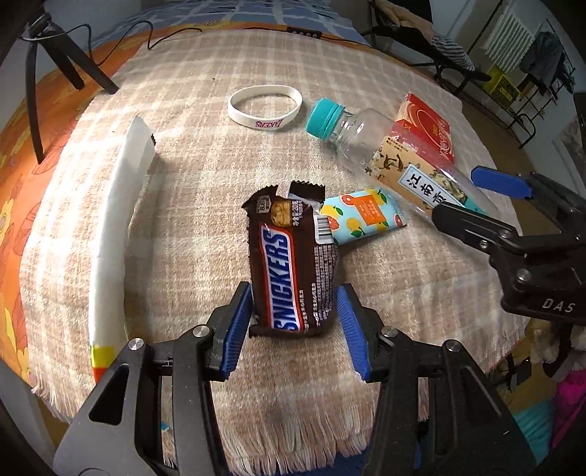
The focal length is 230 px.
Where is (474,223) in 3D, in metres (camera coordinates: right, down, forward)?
(0.094, -0.005, 0.090)

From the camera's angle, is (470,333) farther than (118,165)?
Yes

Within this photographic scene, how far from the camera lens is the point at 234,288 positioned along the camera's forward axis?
0.411ft

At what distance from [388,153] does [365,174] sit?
26 millimetres

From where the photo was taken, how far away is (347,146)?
0.153m

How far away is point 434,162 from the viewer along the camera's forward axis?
0.133m

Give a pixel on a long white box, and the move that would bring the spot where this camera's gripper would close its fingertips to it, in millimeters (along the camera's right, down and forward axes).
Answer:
[117, 220], offset (-93, -41, -37)

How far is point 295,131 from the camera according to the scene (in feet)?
0.600

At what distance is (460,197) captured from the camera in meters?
0.135

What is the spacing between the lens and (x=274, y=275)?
0.352ft

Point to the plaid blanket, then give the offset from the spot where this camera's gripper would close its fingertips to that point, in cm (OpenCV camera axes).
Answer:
[190, 205], offset (-6.8, -5.2, 0.7)

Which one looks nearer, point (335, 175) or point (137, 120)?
point (137, 120)

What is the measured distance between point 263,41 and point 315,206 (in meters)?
0.316

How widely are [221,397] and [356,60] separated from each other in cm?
45.1

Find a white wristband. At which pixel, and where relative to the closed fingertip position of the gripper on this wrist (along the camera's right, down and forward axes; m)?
[264, 106], offset (-0.027, -0.153, 0.058)

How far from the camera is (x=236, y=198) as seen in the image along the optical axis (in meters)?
0.147

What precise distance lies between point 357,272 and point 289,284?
5.7cm

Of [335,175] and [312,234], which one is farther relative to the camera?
[335,175]

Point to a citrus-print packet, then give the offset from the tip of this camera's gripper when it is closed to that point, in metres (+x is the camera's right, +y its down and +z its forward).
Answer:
(366, 216), offset (0.052, -0.046, 0.023)

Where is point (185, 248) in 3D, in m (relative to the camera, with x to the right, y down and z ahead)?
(-0.067, 0.010, 0.127)

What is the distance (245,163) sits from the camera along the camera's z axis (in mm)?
159
